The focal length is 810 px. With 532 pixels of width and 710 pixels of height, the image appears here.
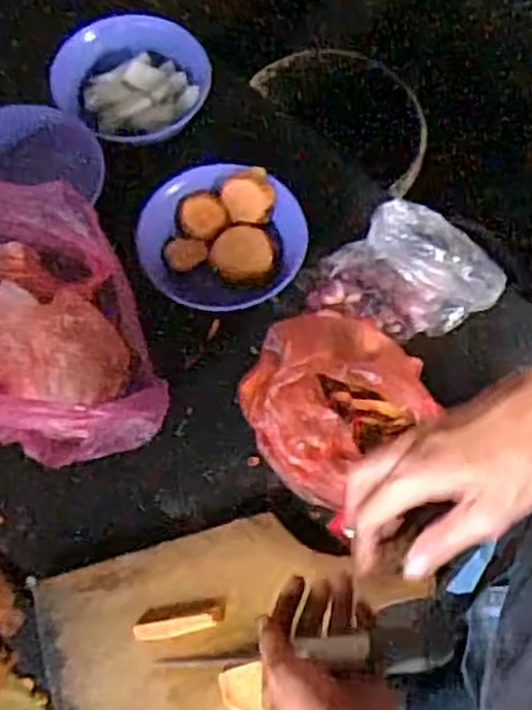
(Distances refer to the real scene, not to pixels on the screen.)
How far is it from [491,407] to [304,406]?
0.762 ft

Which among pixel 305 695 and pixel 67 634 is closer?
pixel 305 695

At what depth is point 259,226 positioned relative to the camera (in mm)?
759

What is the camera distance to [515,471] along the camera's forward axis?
41.0 cm

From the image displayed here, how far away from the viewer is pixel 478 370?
1.084m

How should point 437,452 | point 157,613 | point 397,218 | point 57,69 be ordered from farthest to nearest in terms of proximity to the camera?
point 57,69 → point 397,218 → point 157,613 → point 437,452

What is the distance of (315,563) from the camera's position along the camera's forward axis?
641mm

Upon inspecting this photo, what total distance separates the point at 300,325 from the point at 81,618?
28.5 centimetres

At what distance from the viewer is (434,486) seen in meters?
0.437

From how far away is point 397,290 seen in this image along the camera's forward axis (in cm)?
71.8

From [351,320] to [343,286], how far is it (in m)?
0.047

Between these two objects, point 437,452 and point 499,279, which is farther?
point 499,279

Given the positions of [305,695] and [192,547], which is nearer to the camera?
[305,695]

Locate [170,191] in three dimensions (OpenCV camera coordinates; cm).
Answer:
(-8.2, -14.7, 74.3)

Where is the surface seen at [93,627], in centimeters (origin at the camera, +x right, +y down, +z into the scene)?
(-12.9, 20.9, 64.7)

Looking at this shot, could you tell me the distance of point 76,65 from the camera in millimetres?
807

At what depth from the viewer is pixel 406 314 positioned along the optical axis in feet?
2.332

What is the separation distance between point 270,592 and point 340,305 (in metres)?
0.255

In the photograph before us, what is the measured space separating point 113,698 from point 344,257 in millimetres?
401

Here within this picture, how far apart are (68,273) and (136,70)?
24.9cm

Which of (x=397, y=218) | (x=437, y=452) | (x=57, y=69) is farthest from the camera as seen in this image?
(x=57, y=69)

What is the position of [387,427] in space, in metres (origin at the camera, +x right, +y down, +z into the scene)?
(0.104, 0.061, 0.670)

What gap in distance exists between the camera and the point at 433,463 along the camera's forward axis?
0.434 metres
